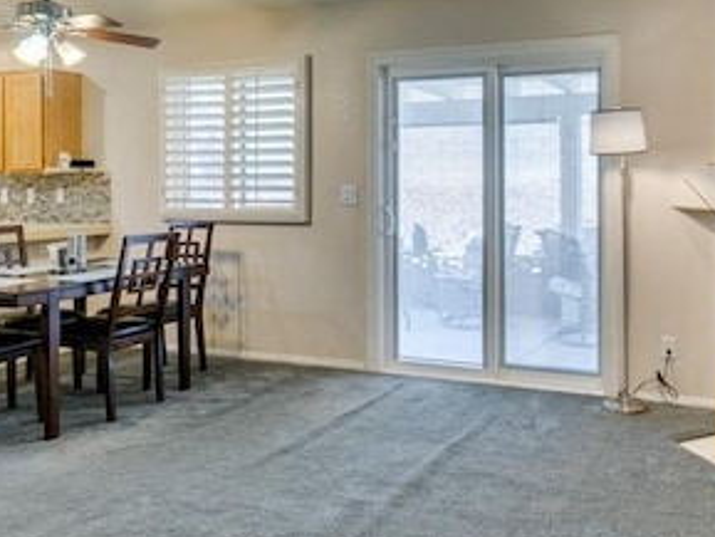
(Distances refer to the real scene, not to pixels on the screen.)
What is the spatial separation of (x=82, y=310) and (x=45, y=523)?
2.31 metres

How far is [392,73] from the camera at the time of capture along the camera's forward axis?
4.72m

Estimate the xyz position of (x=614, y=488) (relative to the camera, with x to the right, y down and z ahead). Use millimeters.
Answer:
(1042, 883, 2906)

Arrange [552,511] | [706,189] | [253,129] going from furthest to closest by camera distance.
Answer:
1. [253,129]
2. [706,189]
3. [552,511]

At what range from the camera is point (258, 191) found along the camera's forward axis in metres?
5.30

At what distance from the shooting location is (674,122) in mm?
3763

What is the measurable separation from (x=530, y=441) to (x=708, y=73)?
220cm

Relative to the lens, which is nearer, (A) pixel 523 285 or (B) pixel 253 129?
(A) pixel 523 285

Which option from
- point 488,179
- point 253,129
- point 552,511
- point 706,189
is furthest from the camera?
point 253,129

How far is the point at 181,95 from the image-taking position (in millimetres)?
5543

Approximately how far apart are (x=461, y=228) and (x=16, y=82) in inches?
146

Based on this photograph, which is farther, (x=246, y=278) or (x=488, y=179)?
(x=246, y=278)

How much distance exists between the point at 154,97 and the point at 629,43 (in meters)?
3.55

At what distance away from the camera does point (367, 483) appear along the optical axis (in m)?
3.17

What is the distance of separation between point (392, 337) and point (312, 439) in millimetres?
1336

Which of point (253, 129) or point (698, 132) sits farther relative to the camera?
point (253, 129)

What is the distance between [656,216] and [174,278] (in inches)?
114

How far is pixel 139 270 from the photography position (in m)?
4.36

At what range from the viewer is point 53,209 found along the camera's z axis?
6324 mm

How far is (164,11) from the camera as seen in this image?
541 centimetres

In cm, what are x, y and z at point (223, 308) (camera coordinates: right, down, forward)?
(-91, 25, 560)

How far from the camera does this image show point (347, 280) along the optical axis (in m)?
5.03

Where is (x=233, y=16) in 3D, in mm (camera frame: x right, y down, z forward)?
(-870, -1826, 5275)
